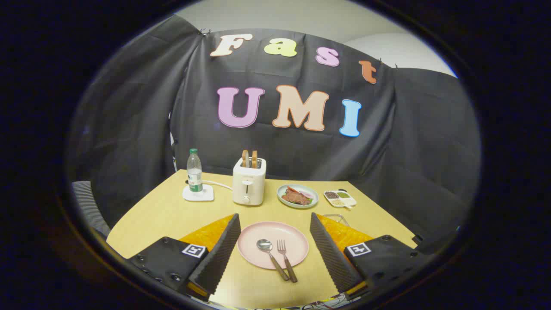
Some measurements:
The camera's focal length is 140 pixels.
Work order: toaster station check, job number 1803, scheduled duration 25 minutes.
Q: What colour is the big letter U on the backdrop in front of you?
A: Purple or pinkish-purple
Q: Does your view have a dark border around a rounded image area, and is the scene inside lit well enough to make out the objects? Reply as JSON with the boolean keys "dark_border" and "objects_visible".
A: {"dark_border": true, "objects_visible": true}
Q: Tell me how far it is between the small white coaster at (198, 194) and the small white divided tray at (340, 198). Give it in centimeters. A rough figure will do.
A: It's about 69cm.
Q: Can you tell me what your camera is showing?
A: Through a fisheye view, my two gripper fingers reach toward a light yellow table set with cutlery on a plate, a toaster holding bread, a bottle and some food, with colourful letters spelling "Fast UMI" on a dark curtain behind.
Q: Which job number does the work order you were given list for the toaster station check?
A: The job number is 1803.
